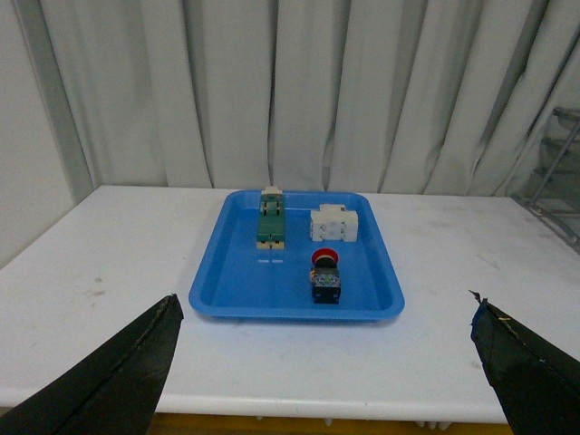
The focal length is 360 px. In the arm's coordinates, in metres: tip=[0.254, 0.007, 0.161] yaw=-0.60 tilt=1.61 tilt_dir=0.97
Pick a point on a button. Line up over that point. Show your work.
Button: at (325, 275)
Where the gripper would land: below the picture
Error right in the picture ≈ 0.042 m
Error up in the picture ≈ 0.306 m
Picture right, in the arm's axes = (cos(yaw), sin(yaw)) = (cos(-0.60), sin(-0.60)) = (0.825, -0.565)
Picture up, in the arm's axes = (-sin(yaw), cos(yaw)) = (0.565, 0.825)
Move = error right · picture right + error up · picture up = 0.042 · (0.825, -0.565) + 0.306 · (0.565, 0.825) = (0.208, 0.229) m
New position = tip + move = (0.254, 0.007) + (0.208, 0.229) = (0.462, 0.236) m
Distance to move = √(0.208² + 0.229²) = 0.309 m
Lined up to begin with (within 0.02 m)? 0.309 ≥ 0.02, so no
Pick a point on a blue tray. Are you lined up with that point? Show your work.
Blue tray: at (236, 289)
Where the gripper would land: below the picture
Error right in the picture ≈ -0.076 m
Error up in the picture ≈ 0.319 m
Picture right, in the arm's axes = (cos(yaw), sin(yaw)) = (cos(-0.60), sin(-0.60)) = (0.825, -0.565)
Picture up, in the arm's axes = (-sin(yaw), cos(yaw)) = (0.565, 0.825)
Move = error right · picture right + error up · picture up = -0.076 · (0.825, -0.565) + 0.319 · (0.565, 0.825) = (0.118, 0.306) m
New position = tip + move = (0.254, 0.007) + (0.118, 0.306) = (0.372, 0.313) m
Distance to move = √(0.118² + 0.306²) = 0.328 m
Lined up (within 0.02 m)? 0.328 ≥ 0.02, so no
